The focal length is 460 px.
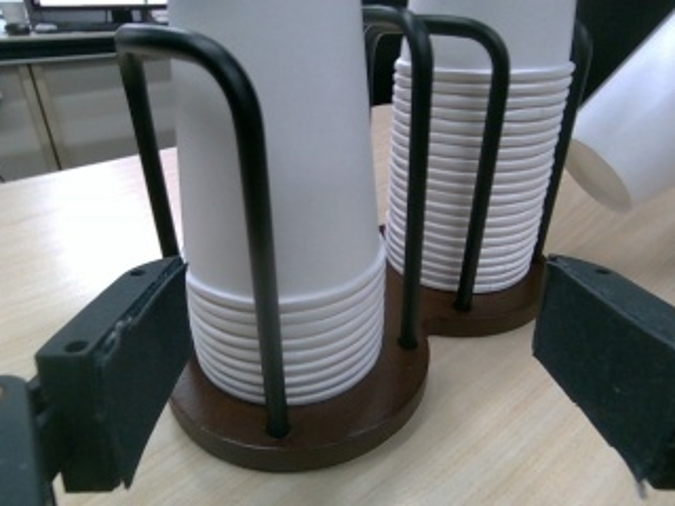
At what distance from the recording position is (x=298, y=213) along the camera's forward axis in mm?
131

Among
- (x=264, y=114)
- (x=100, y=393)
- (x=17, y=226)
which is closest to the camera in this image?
(x=100, y=393)

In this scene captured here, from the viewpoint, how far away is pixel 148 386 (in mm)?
77

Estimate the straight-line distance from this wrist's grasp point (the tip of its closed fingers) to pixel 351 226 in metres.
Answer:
0.033

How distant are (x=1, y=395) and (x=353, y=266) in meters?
0.102

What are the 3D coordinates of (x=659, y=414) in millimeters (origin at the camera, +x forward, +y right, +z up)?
(66, 45, -23)

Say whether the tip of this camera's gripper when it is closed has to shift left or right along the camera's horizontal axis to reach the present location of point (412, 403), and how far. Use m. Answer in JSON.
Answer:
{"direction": "right", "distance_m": 0.021}

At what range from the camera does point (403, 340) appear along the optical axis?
0.601 feet

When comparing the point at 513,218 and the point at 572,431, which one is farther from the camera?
the point at 513,218

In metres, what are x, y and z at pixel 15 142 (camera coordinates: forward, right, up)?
(1.332, -0.977, 0.337)

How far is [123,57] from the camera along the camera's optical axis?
0.419ft

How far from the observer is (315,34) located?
0.115 metres

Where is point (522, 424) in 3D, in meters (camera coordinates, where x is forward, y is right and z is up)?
(0.166, 0.066, -0.062)

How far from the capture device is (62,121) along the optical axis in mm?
1405

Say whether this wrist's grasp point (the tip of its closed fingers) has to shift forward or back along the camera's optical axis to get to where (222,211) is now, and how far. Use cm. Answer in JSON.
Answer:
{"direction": "forward", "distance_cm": 1.9}

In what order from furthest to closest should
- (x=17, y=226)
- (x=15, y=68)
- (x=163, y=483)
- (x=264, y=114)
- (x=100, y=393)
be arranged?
(x=15, y=68) > (x=17, y=226) > (x=163, y=483) > (x=264, y=114) > (x=100, y=393)

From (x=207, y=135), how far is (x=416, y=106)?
0.065m

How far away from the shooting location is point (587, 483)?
14.6cm

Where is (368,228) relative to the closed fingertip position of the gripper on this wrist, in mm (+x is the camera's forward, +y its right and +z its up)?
(37, 4, 14)

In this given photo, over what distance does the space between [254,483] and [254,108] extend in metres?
0.115

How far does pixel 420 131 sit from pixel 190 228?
0.262 ft

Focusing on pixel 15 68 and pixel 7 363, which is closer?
pixel 7 363

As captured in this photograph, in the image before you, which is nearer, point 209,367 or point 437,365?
point 209,367

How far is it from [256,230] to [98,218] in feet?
0.894

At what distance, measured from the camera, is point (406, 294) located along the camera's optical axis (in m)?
0.174

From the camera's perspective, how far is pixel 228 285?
0.462 ft

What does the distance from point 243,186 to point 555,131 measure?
0.147 m
